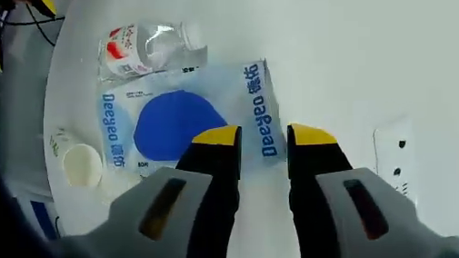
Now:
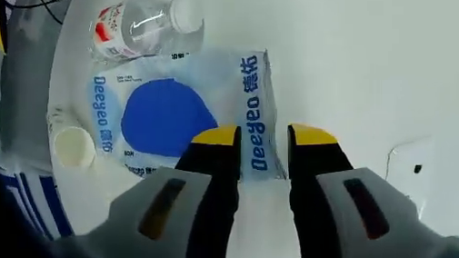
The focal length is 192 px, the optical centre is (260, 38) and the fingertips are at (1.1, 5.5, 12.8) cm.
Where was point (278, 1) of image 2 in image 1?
[269, 19]
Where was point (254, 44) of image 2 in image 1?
[253, 55]
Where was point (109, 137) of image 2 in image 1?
[120, 152]
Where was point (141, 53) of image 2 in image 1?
[153, 69]
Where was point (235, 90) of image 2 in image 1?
[241, 93]
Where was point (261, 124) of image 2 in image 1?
[268, 116]
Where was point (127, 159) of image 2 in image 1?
[141, 170]
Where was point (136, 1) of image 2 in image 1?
[143, 22]
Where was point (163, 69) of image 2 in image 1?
[173, 82]
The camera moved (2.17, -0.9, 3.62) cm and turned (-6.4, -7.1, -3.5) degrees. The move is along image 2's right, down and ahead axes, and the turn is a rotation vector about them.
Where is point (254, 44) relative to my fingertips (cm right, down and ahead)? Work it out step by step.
Same point in image 1: (253, 55)
Lens distortion: small
Without the rotation = (253, 55) rotated by (6.4, 7.1, 3.5) degrees = (276, 34)
Parallax in x = 276 − 254 = 22 px
Pixels from centre = 276 − 260 = 16 px
Depth = (focal length × move right − pixels from centre × move ahead) ÷ parallax = (192 × 2.17 − 16 × 3.62) ÷ 22 = (416.64 − 57.92) ÷ 22 = 358.72 ÷ 22 = 16.3 cm
Right of the camera = (x − centre x) × depth ÷ focal length = (254 − 260) × 16.3 ÷ 192 = -0.5 cm
Down from the camera = (y − centre y) × depth ÷ focal length = (44 − 38) × 16.3 ÷ 192 = 0.5 cm
From the fingertips = (right, down, depth) − fingertips = (-0.5, 0.5, 16.3) − (1.1, 5.5, 12.8) = (-1.6, -5.0, 3.5) cm
Would closing now pinch that exact spot? no
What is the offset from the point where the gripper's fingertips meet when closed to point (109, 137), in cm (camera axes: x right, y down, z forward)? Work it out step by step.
Same point in image 1: (120, 152)
Lens distortion: too large to triangulate
Depth by eye ≈ 14.2 cm
Right of the camera ≈ -16.9 cm
Down from the camera ≈ 11.1 cm
From the fingertips = (right, down, depth) − fingertips = (-16.9, 11.1, 14.2) − (1.1, 5.5, 12.8) = (-18.0, 5.6, 1.4) cm
Would closing now pinch that exact spot? no
